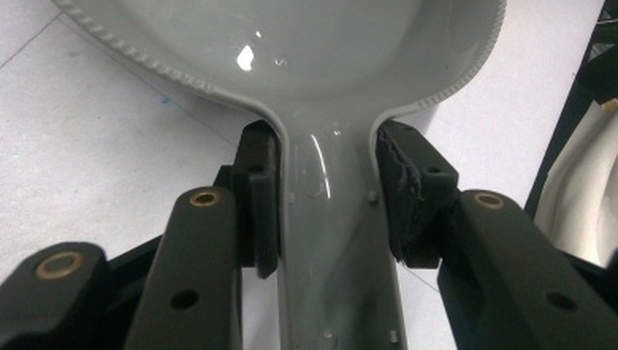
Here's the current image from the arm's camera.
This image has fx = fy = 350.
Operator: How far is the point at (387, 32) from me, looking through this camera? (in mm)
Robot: ~144 mm
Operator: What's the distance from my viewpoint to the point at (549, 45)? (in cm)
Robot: ~19.4 cm
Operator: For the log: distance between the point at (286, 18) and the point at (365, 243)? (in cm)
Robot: ~8.9 cm
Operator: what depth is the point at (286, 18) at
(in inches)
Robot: ~5.1 in
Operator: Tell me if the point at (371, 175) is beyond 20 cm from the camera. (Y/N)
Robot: N
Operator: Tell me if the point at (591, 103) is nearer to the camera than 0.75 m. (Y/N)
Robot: Y
